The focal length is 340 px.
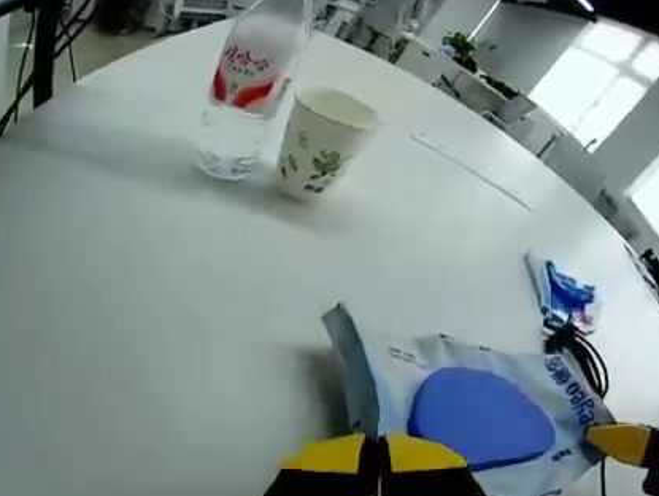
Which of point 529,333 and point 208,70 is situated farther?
point 208,70

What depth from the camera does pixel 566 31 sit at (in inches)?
126.54

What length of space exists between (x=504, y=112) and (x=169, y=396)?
3.623 m

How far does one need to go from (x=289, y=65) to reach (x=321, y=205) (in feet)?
0.412

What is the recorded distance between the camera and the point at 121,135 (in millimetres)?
252

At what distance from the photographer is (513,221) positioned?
0.466m

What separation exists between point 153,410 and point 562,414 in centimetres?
25.8

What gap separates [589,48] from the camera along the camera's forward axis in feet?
9.192

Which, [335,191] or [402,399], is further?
[335,191]

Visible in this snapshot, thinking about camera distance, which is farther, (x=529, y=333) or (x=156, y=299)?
(x=529, y=333)

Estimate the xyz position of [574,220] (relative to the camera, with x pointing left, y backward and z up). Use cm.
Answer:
(-64.9, -73.0, 9.5)

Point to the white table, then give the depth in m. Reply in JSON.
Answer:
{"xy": [97, 309], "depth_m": 0.156}

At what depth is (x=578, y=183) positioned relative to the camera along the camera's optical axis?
1531 mm

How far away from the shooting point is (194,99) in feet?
1.100

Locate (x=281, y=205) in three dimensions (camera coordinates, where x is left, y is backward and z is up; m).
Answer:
(0.039, -0.270, 0.034)

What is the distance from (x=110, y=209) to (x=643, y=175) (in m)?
3.375

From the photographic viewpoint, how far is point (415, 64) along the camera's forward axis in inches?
109.45

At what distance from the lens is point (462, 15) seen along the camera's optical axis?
14.022 ft
